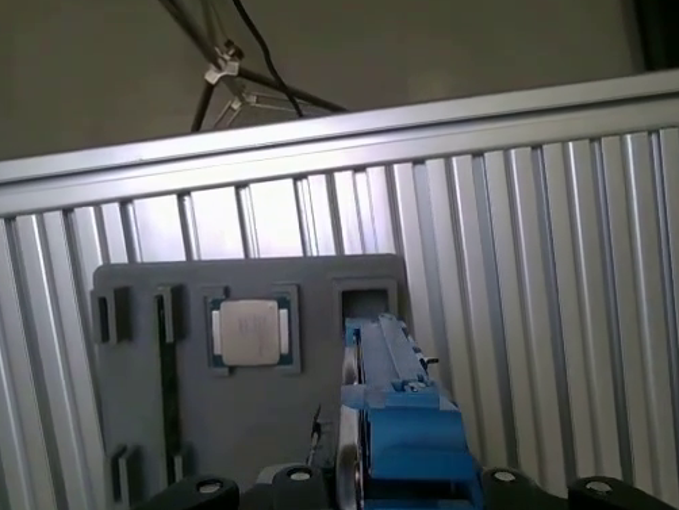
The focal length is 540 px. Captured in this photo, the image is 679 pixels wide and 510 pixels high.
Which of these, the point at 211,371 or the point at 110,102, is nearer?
the point at 211,371

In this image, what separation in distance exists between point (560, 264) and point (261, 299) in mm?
203

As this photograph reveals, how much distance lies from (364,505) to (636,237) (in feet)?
1.095

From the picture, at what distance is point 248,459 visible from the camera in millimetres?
355

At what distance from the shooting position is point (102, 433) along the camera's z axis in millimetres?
359

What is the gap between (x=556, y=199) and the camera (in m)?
0.364

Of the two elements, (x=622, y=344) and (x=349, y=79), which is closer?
(x=622, y=344)

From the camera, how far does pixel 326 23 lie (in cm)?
115.4

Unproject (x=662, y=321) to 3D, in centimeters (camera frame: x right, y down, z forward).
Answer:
(22.2, 4.5, 36.2)

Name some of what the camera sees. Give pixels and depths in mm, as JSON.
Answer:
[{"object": "blue rail", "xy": [403, 421], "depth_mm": 120}, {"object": "tray", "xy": [263, 407], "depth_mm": 354}, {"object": "chip", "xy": [250, 334], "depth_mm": 345}]

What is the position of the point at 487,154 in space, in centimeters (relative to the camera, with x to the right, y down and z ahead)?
(10.0, -6.7, 36.5)

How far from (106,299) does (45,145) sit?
99.0 centimetres

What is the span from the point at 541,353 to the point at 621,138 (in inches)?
6.19

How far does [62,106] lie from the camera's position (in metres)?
1.162

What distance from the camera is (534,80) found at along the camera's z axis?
115.2cm

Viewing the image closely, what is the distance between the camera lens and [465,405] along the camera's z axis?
36.1 cm

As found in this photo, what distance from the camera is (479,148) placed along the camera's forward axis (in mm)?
365

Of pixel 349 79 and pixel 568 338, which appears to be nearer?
pixel 568 338
